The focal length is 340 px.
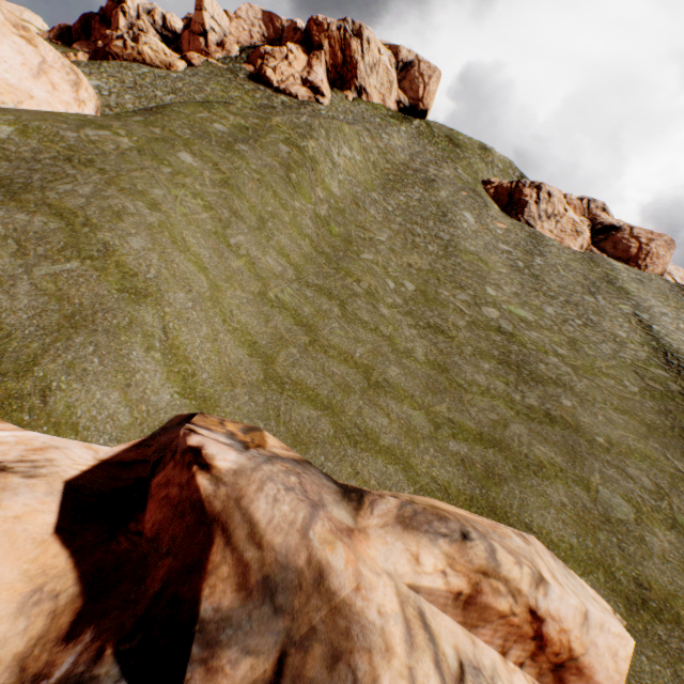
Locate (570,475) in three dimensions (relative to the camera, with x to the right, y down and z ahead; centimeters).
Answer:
(844, 492, 1265)

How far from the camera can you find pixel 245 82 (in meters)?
50.8

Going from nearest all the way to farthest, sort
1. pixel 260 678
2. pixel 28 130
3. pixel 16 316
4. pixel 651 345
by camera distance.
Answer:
pixel 260 678
pixel 16 316
pixel 28 130
pixel 651 345

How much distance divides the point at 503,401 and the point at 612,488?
4806 mm

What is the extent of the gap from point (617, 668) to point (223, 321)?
1331 centimetres

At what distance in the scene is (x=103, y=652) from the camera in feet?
15.4

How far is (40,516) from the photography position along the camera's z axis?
592 cm

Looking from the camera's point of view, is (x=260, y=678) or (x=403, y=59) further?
(x=403, y=59)

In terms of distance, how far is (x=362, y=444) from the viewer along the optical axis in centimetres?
1128

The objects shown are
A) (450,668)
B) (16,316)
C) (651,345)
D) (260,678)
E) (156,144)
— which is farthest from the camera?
(651,345)

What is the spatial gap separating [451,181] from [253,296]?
134 feet

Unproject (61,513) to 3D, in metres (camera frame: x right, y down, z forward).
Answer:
(-5.07, 3.10, 6.18)

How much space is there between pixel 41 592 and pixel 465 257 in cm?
2970

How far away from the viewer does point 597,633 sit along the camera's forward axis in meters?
7.00

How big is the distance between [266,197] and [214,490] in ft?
61.6

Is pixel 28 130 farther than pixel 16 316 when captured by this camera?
Yes

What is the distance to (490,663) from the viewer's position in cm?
619

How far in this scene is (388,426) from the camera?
12.4 m

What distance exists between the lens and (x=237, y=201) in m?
18.0

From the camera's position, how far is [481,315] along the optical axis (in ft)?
72.0

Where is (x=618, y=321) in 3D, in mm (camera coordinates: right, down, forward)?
(21205, -1600, 26250)

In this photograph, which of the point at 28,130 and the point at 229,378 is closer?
the point at 229,378

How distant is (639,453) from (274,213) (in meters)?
21.3
